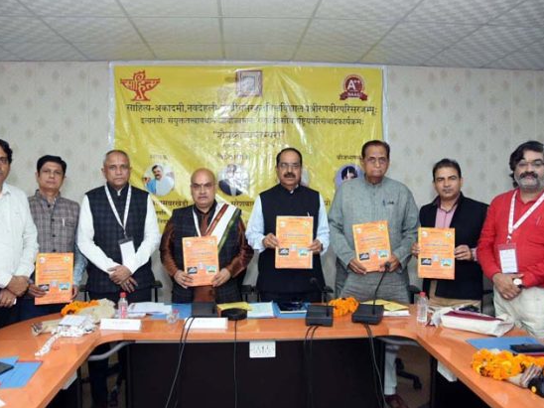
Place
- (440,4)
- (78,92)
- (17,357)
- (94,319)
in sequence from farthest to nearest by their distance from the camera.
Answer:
(78,92) → (440,4) → (94,319) → (17,357)

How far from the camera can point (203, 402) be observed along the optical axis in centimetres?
255

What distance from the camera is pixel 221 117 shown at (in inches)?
163

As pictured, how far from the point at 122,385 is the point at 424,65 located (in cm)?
414

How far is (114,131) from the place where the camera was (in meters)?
4.09

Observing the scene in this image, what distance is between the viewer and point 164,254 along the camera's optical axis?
304cm

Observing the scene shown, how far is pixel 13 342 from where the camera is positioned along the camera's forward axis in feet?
7.09

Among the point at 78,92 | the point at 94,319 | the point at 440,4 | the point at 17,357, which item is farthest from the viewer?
the point at 78,92

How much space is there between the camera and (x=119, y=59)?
3994 millimetres

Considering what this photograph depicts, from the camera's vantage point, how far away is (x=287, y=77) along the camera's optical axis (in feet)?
13.6

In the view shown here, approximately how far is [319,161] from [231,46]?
4.59 ft

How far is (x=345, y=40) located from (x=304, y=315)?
233 centimetres

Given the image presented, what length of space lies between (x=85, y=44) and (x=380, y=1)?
246 cm

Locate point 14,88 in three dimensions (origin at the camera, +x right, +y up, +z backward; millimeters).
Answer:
(-2526, 1129, -4023)

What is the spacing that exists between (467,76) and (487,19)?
52.9 inches

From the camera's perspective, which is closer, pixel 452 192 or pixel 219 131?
pixel 452 192

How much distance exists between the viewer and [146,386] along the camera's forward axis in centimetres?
252

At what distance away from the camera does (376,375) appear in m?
2.63

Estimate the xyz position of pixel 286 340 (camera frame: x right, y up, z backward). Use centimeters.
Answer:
(8, -78, -243)

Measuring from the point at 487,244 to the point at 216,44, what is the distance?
2.68m

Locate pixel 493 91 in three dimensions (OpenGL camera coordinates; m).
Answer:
(2.33, 1.18, -4.45)

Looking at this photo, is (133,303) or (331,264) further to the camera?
(331,264)

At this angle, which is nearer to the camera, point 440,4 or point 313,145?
point 440,4
